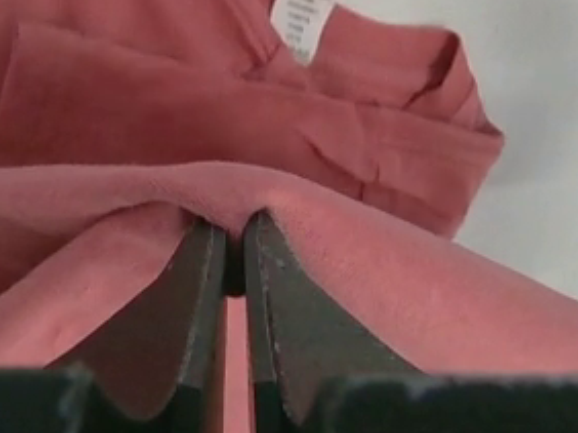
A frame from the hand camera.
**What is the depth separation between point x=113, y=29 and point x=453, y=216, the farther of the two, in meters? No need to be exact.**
Roughly 0.12 meters farther from the camera.

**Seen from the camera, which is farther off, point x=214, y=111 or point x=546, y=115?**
It's point x=546, y=115.

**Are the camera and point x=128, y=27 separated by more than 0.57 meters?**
No.

